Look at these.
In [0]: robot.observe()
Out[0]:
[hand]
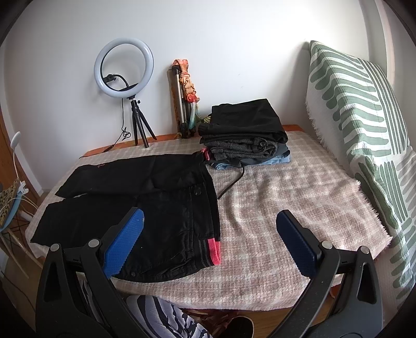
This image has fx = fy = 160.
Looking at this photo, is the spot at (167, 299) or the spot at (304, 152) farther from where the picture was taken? the spot at (304, 152)
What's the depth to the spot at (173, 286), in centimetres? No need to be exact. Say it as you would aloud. twenty-two centimetres
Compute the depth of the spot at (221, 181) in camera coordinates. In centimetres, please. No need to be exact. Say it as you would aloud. forty-three centimetres
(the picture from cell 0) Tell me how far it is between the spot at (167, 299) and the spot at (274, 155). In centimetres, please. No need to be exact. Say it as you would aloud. forty-three centimetres
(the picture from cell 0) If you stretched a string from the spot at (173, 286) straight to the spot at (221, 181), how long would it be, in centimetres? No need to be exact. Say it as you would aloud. twenty-eight centimetres
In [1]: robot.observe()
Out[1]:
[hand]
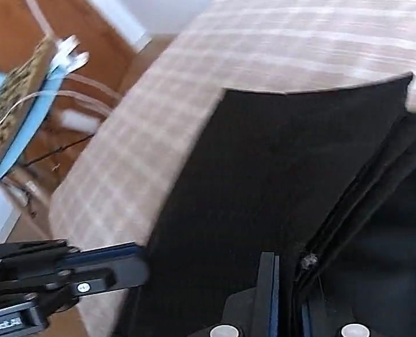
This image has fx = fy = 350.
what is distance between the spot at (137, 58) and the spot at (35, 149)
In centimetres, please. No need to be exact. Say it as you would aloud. ninety-five centimetres
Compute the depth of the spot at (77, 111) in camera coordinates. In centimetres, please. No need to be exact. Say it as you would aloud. one hundred one centimetres
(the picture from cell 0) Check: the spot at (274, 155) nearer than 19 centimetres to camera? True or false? false
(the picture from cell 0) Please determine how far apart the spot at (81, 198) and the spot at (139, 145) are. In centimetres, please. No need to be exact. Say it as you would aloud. thirty-seven centimetres
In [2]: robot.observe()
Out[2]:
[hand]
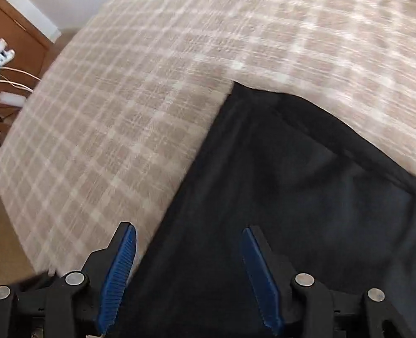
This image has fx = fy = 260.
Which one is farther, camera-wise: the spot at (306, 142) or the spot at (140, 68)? the spot at (140, 68)
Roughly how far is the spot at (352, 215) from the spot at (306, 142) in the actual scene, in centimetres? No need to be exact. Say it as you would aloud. six centimetres
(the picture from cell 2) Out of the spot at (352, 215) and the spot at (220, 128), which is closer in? the spot at (352, 215)
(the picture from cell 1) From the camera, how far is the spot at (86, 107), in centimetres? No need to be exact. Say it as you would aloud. one hundred four centimetres
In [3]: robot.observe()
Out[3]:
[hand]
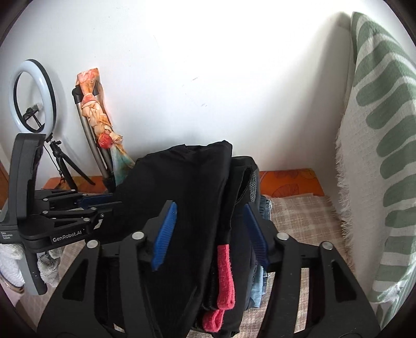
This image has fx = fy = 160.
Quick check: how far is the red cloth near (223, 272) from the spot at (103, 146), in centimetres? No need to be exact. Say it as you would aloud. thirty-two centimetres
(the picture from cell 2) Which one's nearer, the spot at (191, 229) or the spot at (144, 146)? the spot at (191, 229)
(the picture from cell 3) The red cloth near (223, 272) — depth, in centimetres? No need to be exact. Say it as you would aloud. eleven centimetres
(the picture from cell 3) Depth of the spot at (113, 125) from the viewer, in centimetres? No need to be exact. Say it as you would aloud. thirty-four centimetres
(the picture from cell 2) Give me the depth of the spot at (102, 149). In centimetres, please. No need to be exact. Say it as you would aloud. twenty-seven centimetres
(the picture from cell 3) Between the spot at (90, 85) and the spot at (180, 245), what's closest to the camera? the spot at (180, 245)
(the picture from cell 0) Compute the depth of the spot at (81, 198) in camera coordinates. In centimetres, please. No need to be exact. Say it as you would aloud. forty-one centimetres
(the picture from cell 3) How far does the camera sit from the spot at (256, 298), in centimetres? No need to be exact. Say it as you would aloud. fifteen centimetres
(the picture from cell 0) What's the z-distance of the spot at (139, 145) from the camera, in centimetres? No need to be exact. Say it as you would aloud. seventy centimetres
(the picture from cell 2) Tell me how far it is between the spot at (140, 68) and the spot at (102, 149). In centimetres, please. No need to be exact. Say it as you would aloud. eleven centimetres
